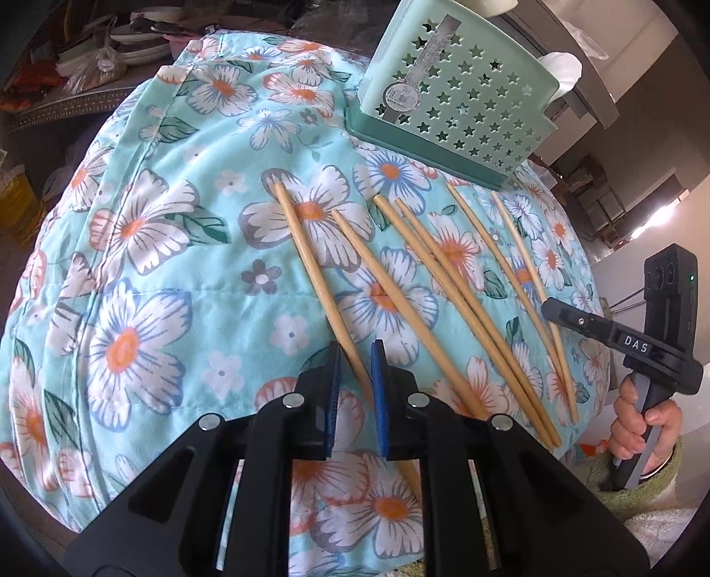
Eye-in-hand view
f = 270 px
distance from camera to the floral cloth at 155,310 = 4 inches.
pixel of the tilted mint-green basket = 457,89
